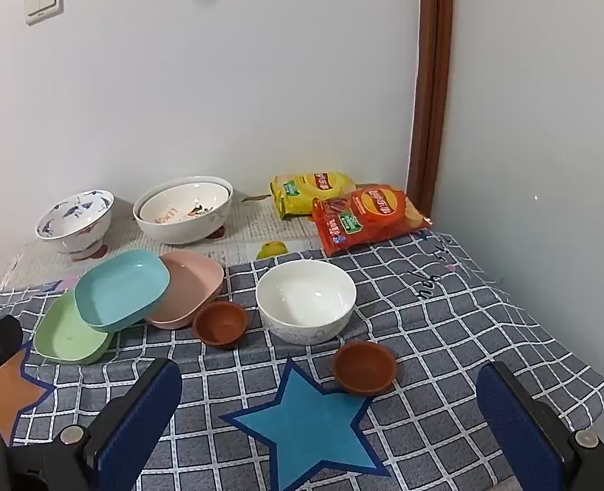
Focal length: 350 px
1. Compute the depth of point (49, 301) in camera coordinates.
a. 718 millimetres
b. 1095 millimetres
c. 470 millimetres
c
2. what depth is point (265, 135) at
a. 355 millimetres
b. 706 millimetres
b
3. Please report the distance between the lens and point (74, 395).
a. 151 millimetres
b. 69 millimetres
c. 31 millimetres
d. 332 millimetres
d
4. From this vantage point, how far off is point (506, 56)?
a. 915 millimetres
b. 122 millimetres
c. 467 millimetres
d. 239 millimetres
c
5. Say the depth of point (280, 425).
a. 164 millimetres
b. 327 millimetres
b
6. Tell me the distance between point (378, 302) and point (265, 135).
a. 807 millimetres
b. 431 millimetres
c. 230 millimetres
b
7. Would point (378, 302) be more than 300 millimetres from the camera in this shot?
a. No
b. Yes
b
